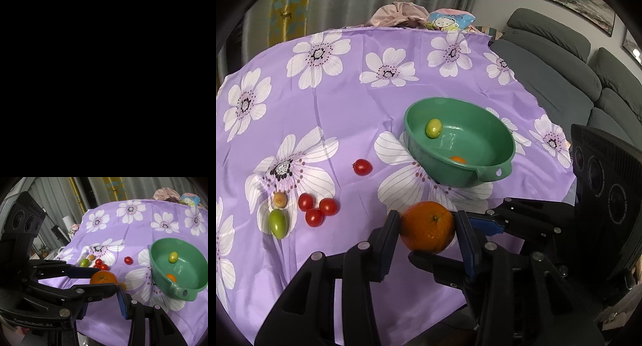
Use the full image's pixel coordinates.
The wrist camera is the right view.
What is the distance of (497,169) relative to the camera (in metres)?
0.216

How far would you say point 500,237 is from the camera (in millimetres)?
229

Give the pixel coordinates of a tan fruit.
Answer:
(280, 200)

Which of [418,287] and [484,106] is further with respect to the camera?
[484,106]

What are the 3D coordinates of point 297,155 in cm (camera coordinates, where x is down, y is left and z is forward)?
(-3.4, 24.2, 22.5)

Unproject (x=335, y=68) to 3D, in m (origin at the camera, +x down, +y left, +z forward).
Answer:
(-0.373, 0.334, 0.415)

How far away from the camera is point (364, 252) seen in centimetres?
7.0

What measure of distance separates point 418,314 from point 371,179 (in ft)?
0.705

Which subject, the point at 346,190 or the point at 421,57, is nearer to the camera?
the point at 346,190

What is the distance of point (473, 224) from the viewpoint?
0.418 feet

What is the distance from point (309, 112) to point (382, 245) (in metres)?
0.442

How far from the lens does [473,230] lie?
0.307ft

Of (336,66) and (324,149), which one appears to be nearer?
(324,149)

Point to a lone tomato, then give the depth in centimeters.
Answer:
(362, 167), 25.0 centimeters

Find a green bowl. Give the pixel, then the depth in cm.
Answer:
(492, 173), 21.3 cm

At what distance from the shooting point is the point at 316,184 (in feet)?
0.760

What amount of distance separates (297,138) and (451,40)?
68.6 centimetres

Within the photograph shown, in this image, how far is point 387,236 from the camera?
0.087m

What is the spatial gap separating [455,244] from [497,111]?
55.2 cm

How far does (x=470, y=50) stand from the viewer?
0.597 m

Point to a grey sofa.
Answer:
(562,66)

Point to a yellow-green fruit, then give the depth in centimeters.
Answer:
(433, 128), 33.3 centimeters

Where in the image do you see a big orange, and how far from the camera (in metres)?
(427, 226), 0.105 metres
